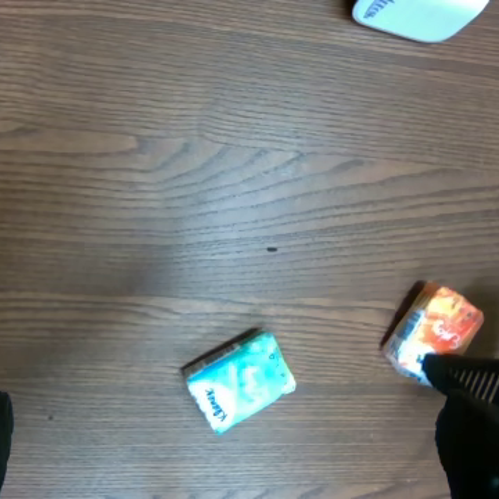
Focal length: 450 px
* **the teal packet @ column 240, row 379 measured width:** 7 cm
